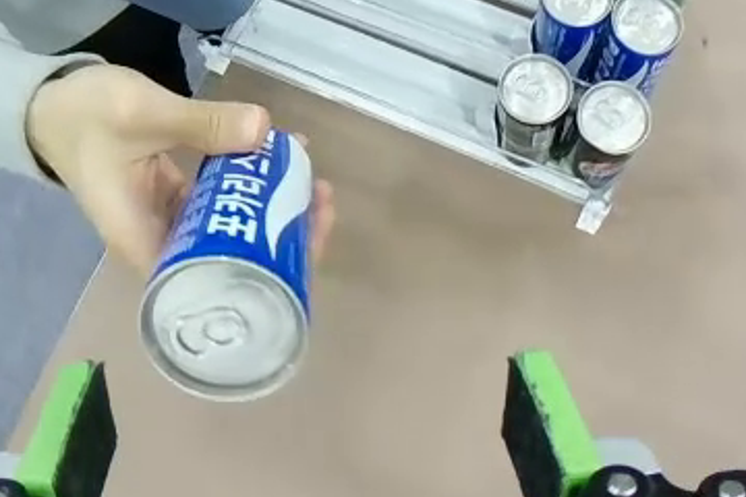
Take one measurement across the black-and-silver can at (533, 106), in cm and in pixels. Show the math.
Actual size ≈ 4.6 cm
Edges: (498, 95), (561, 116)
Size in pixels = √((561 − 498)² + (116 − 95)²) = 66 px
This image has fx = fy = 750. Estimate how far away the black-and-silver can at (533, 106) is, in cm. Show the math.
Distance from the camera = focal length × actual size / size in pixels = 750 × 4.6 / 66 = 52.3 cm
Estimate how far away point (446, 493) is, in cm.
53.8
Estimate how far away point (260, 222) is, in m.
0.254
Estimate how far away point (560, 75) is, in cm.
49.8
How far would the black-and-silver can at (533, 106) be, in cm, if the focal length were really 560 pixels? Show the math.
Distance from the camera = focal length × actual size / size in pixels = 560 × 4.6 / 66 = 39.0 cm
